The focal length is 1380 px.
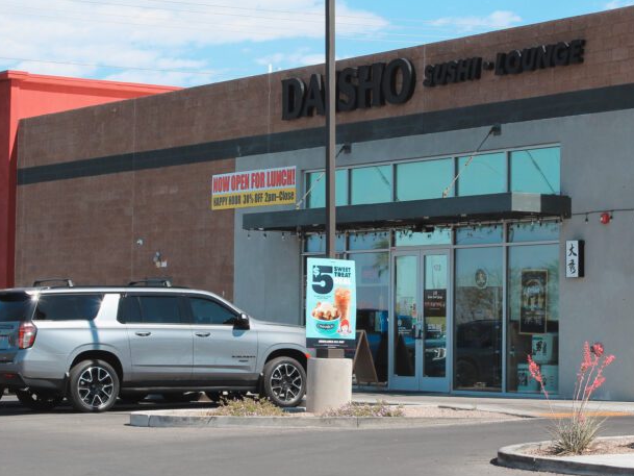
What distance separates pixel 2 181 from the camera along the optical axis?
127ft

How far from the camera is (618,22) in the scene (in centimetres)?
2325

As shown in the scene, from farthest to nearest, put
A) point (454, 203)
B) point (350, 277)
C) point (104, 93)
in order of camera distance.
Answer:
1. point (104, 93)
2. point (454, 203)
3. point (350, 277)

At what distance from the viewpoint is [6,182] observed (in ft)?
126

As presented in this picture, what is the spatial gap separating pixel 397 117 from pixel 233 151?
5.33m

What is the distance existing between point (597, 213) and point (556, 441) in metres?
9.25

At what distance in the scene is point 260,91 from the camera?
3055cm

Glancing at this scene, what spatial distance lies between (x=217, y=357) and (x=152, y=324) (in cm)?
113

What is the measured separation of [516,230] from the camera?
2477 centimetres

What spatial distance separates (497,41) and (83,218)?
47.4 ft

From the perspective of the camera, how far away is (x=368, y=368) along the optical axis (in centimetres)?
2700

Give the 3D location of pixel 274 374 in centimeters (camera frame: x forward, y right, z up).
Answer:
(2183, -67, -215)

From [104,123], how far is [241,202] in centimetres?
629

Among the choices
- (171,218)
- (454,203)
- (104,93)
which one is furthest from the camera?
(104,93)

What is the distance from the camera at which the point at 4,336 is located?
20.7 m

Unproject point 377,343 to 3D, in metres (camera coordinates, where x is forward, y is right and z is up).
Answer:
(27.37, 1.19, -2.08)

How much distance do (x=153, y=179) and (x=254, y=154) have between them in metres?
3.98

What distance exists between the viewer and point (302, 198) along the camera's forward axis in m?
29.4

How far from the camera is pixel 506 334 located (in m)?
24.8

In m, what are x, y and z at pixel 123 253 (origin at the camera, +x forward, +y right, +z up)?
(34.50, -4.82, -0.39)

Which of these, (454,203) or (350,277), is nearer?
(350,277)

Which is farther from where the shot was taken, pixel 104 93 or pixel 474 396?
pixel 104 93
